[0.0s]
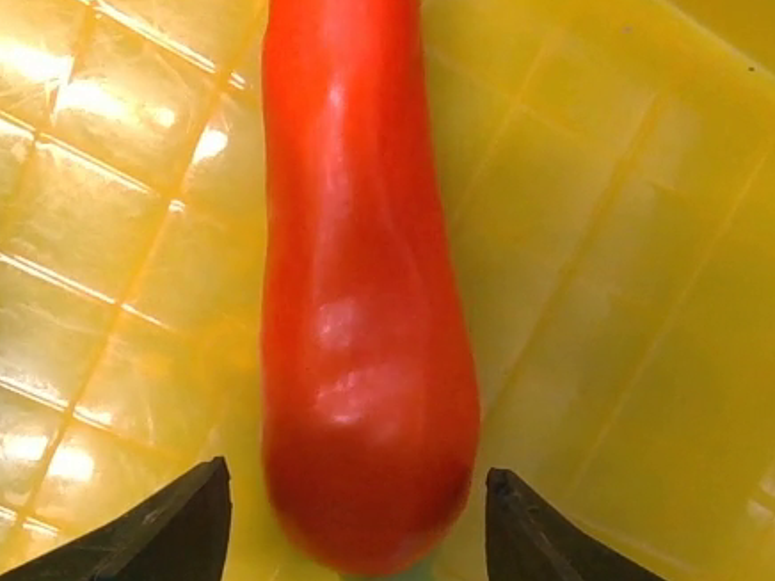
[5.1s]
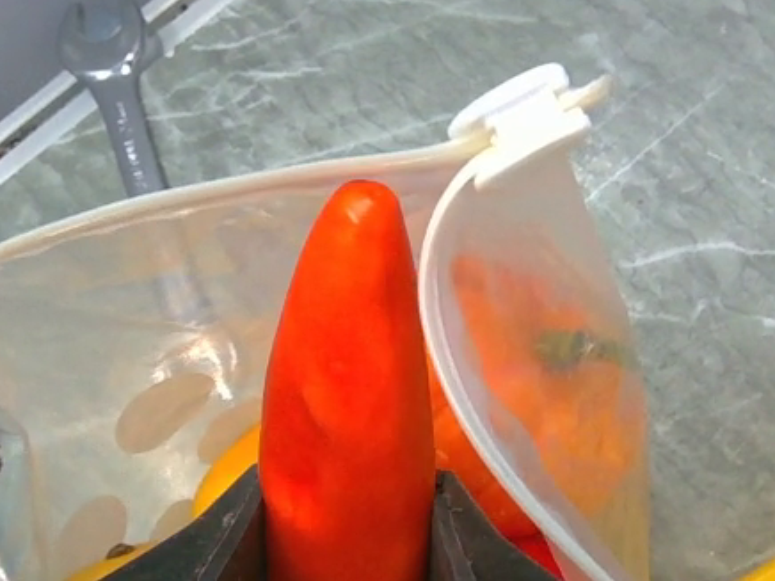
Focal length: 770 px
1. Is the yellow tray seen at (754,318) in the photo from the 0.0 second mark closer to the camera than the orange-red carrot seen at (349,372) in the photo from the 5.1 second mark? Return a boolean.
False
